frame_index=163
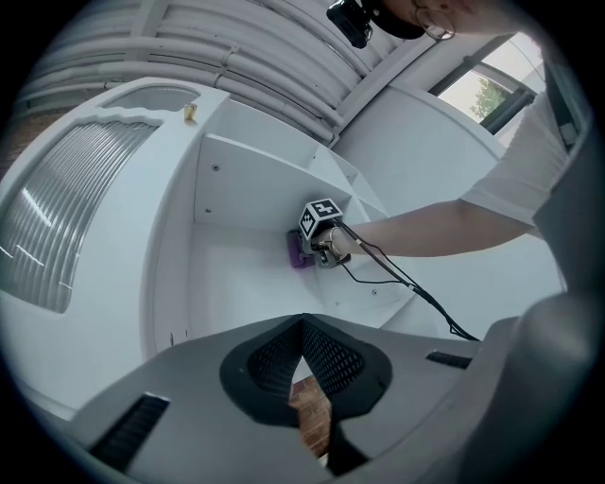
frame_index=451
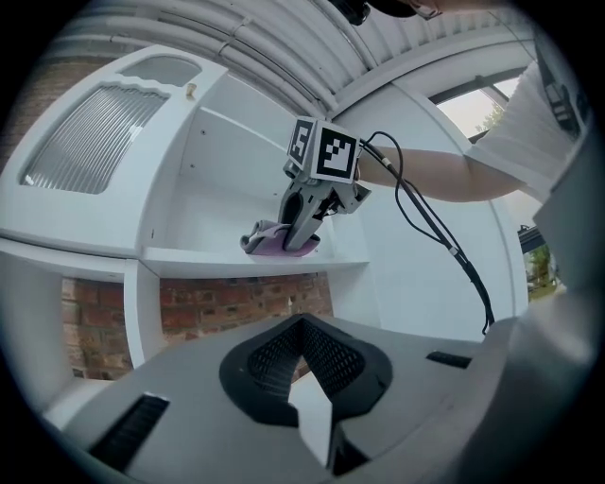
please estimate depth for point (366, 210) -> approx. 26.5 inches
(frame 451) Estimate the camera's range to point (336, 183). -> approx. 6.5 inches
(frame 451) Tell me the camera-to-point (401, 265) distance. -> approx. 21.4 inches
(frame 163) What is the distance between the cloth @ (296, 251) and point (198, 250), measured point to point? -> approx. 11.2 inches
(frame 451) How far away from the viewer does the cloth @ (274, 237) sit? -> approx. 8.1 inches
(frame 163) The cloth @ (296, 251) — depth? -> approx. 18.0 inches
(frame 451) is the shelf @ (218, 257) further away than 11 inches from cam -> no
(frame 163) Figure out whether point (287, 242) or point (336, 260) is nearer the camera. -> point (336, 260)
